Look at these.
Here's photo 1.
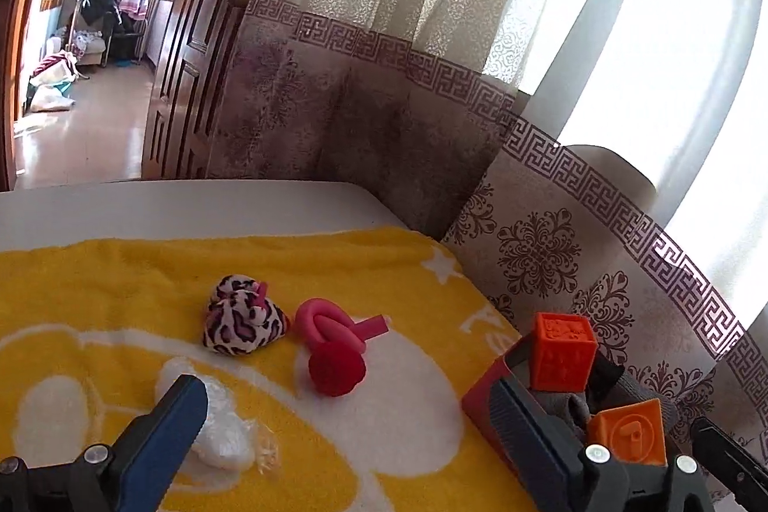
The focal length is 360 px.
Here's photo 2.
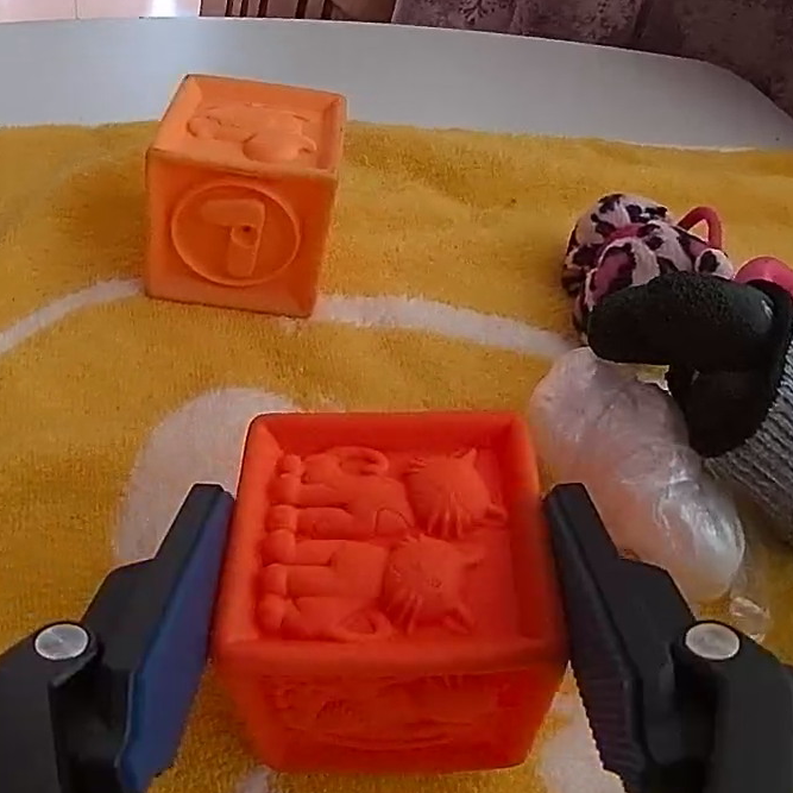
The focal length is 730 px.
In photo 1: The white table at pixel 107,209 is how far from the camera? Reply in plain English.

32.8 centimetres or so.

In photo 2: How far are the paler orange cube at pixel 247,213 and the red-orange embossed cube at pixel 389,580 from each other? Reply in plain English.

About 12.5 centimetres, straight-line.

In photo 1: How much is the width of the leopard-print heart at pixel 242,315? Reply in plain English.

I'd estimate 6.0 centimetres.

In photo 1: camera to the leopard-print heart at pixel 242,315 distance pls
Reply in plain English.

That's 23.6 centimetres.

